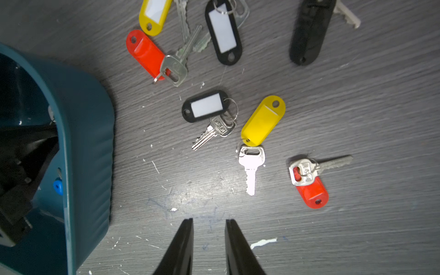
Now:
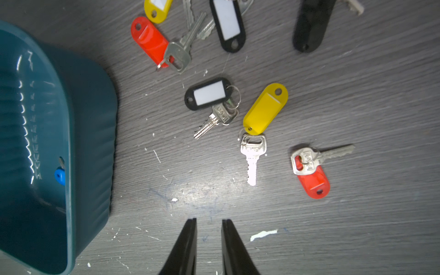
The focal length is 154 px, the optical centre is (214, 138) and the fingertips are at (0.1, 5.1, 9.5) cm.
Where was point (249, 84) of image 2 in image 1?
[247, 96]
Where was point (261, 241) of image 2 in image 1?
[260, 249]
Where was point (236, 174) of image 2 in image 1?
[235, 184]
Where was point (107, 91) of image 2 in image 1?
[103, 103]
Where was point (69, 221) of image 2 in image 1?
[67, 228]
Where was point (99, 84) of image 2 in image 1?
[95, 98]
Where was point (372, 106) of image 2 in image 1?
[369, 118]
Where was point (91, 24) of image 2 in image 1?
[86, 37]
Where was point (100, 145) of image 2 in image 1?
[99, 156]
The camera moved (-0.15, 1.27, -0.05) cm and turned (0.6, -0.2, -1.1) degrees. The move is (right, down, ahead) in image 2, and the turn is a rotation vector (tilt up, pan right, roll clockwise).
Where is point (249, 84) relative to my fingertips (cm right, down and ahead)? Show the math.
Match in image 1: (247, 96)
Lens distortion: small, but non-square pixels can throw off triangulation
Estimated depth ≈ 14.3 cm
Right of the camera ≈ 3.3 cm
Down from the camera ≈ -4.6 cm
From the fingertips = (right, down, depth) − fingertips = (3.3, -4.6, 14.3) − (0.1, 5.1, 9.5) = (3.2, -9.7, 4.8) cm
Between the fingers? no
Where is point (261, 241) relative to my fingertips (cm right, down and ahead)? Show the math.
Match in image 1: (260, 249)
Lens distortion: small
Corrected for the turn = (260, 249) rotated by (-0.6, 0.2, 1.1) degrees = (259, 252)
Parallax in y = 252 − 241 = 11 px
Pixels from centre = 252 − 138 = 114 px
Depth = (focal length × move down − pixels from centre × move ahead) / parallax = (154 × 1.27 − 114 × (-0.05)) / 11 = (195.58 − (-5.7)) / 11 = 201.28 / 11 = 18.3 cm
Right of the camera ≈ 5.6 cm
Down from the camera ≈ 11.4 cm
From the fingertips = (right, down, depth) − fingertips = (5.6, 11.4, 18.3) − (0.1, 5.1, 9.5) = (5.5, 6.3, 8.8) cm
Between the fingers? no
